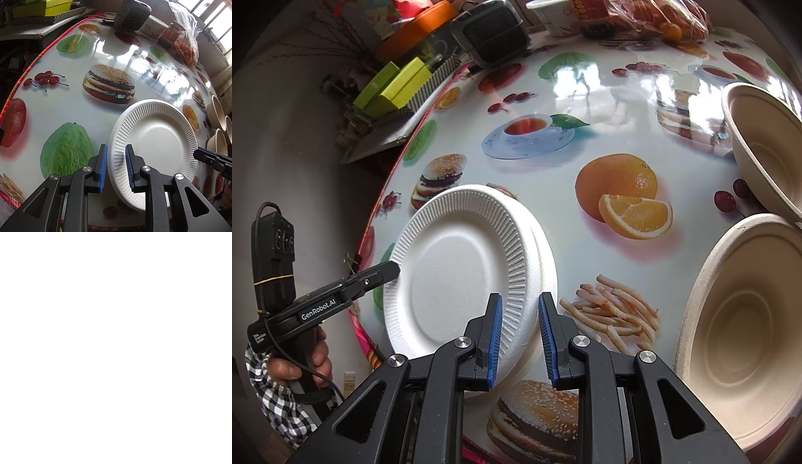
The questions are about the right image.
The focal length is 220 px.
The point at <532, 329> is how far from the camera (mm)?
123 mm
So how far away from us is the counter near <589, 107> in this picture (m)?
0.186 m
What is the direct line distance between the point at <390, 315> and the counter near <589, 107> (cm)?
29.2 cm
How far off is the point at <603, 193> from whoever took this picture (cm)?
15.3 cm
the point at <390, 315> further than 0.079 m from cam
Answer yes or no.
yes
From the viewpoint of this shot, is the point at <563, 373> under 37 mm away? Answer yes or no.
no
